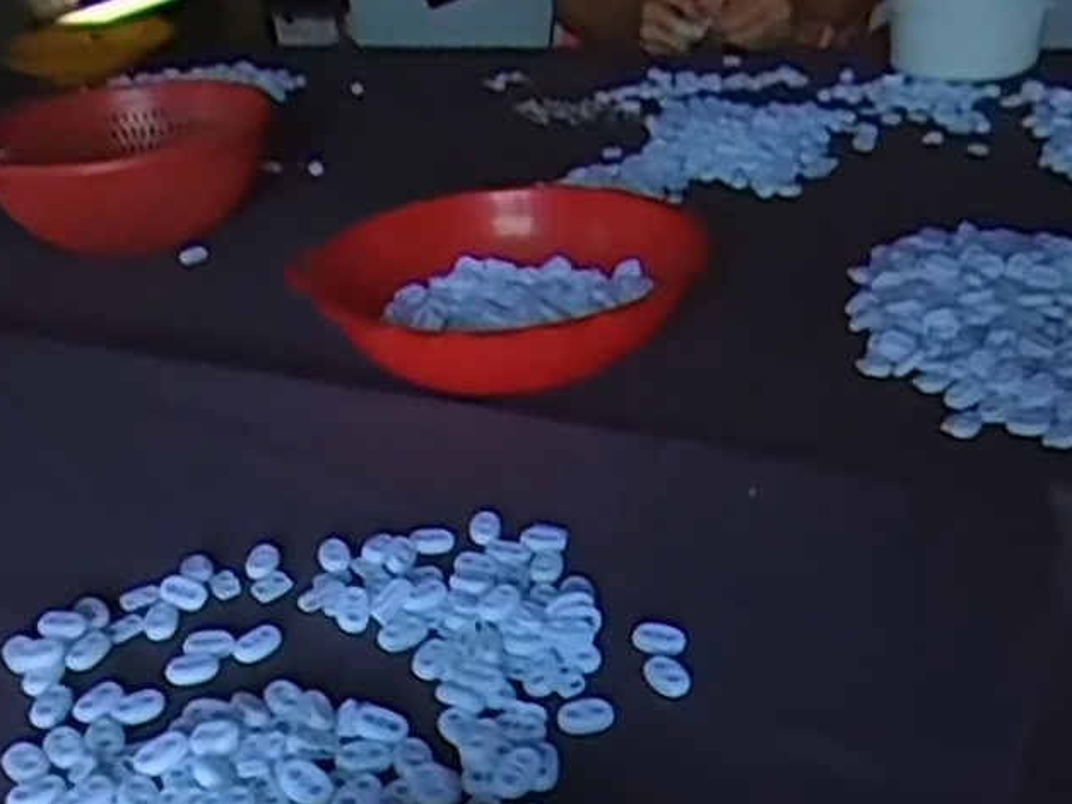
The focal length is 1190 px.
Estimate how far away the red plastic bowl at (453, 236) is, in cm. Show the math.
Edges: (284, 279), (709, 238)
Actual span: about 26.8 cm
Span in pixels = sqrt((709 - 284)^2 + (279 - 238)^2) = 427 px
Depth = focal length * actual span / span in pixels = 1190 * 26.8 / 427 = 74.7 cm
